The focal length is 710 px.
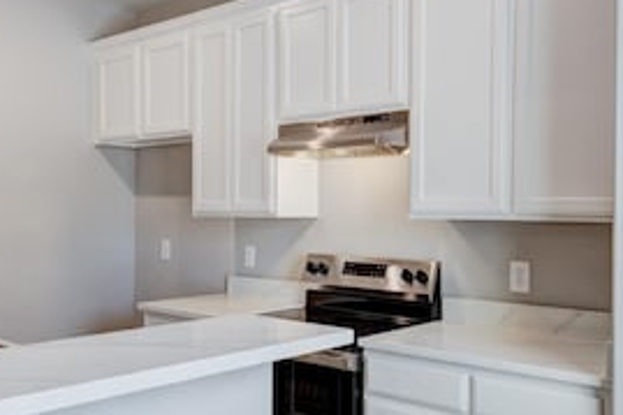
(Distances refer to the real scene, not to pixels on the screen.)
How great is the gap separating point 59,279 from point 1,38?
1.36 m

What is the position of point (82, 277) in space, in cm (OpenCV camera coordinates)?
(-135, 41, 412)

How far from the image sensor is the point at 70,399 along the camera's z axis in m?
1.05

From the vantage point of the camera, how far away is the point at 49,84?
397 centimetres

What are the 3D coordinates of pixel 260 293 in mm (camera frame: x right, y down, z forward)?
(-269, 448, 3689)

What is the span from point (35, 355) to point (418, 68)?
1.81m

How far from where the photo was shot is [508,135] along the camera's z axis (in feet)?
7.89

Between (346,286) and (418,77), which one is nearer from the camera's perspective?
(418,77)

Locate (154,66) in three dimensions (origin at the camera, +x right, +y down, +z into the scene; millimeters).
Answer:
(-843, -754, 3750)

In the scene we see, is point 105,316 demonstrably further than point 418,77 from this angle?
Yes

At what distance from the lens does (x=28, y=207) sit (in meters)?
3.89

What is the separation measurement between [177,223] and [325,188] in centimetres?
116

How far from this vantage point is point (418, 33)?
2621 mm

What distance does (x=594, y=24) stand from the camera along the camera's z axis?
219 centimetres

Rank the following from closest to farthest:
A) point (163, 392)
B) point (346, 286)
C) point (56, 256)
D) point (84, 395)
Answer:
point (84, 395)
point (163, 392)
point (346, 286)
point (56, 256)

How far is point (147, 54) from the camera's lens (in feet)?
12.4

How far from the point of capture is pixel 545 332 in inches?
102

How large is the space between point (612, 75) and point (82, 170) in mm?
2992

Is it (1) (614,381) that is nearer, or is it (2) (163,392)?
(2) (163,392)

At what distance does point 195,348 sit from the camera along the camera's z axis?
1312 mm

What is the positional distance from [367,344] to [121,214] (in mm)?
2332

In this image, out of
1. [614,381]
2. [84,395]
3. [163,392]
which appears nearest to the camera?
[84,395]

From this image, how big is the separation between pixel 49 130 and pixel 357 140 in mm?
2046
